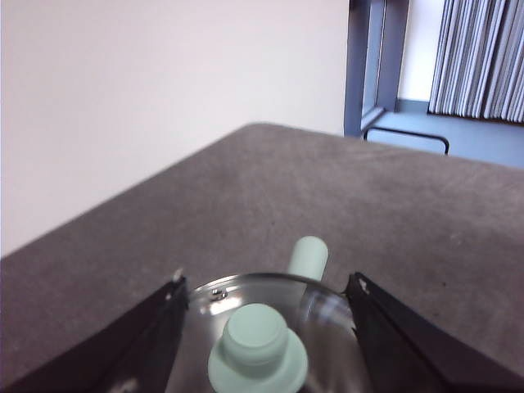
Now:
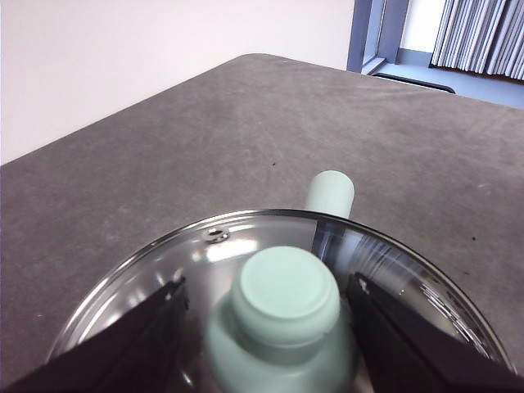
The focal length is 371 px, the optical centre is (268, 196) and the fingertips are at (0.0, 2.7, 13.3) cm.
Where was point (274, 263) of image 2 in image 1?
[248, 315]
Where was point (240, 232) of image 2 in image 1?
[234, 291]
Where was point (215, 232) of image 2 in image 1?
[217, 292]
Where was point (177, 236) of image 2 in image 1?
[190, 296]
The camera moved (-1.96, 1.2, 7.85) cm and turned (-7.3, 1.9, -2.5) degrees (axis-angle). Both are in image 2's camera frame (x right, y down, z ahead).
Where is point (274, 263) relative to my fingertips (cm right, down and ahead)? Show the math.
Same point in image 1: (248, 315)
Lens distortion: small
With the camera's turn undone = (248, 315) rotated by (7.3, -1.9, 2.5) degrees = (232, 264)
Shift in x = 232 − 274 = -42 px
Pixels from centre = 232 − 268 = -36 px
Depth = (focal length × move right − pixels from centre × move ahead) ÷ shift = (371 × (-1.96) − (-36) × 7.85) ÷ (-42) = (-727.16 − (-282.6)) ÷ (-42) = -444.56 ÷ (-42) = 10.6 cm
Right of the camera = (x − centre x) × depth ÷ focal length = (274 − 268) × 10.6 ÷ 371 = 0.2 cm
Down from the camera = (y − centre y) × depth ÷ focal length = (263 − 196) × 10.6 ÷ 371 = 1.9 cm
From the fingertips = (right, down, depth) − fingertips = (0.2, 1.9, 10.6) − (0.0, 2.7, 13.3) = (0.2, -0.8, -2.7) cm
Is that point where the fingertips would close? maybe
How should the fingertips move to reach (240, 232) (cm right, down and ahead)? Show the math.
Same point in image 1: (234, 291)
Lens distortion: small
With the camera's turn undone = (234, 291) rotated by (7.3, -1.9, 2.5) degrees = (219, 240)
Shift in x = 219 − 240 = -21 px
Pixels from centre = 219 − 268 = -49 px
Depth = (focal length × move right − pixels from centre × move ahead) ÷ shift = (371 × (-1.96) − (-49) × 7.85) ÷ (-21) = (-727.16 − (-384.65)) ÷ (-21) = -342.51 ÷ (-21) = 16.3 cm
Right of the camera = (x − centre x) × depth ÷ focal length = (240 − 268) × 16.3 ÷ 371 = -1.2 cm
Down from the camera = (y − centre y) × depth ÷ focal length = (232 − 196) × 16.3 ÷ 371 = 1.6 cm
From the fingertips = (right, down, depth) − fingertips = (-1.2, 1.6, 16.3) − (0.0, 2.7, 13.3) = (-1.2, -1.1, 3.0) cm
Is that point where the fingertips would close? no
